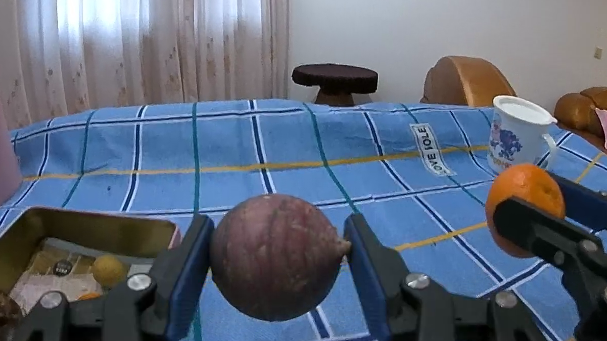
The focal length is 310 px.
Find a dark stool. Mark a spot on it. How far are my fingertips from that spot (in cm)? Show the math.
Where the fingertips would meet: at (278, 223), depth ≈ 13.1 cm
Dark stool: at (337, 82), depth ≈ 202.2 cm
Forward = object depth - fingertip depth = 202.2 - 13.1 = 189.1 cm
Right of the fingertips ≈ 38.9 cm
Down from the fingertips ≈ -43.3 cm
Total distance = √(forward² + right² + down²) = √(189.1² + 38.9² + (-43.3)²) = 197.9 cm
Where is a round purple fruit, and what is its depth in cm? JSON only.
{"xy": [277, 252], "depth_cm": 9.2}
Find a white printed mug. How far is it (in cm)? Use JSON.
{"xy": [521, 123], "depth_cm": 31.8}
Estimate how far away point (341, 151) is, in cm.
39.5
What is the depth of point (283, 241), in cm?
9.4
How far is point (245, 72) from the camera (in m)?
2.09
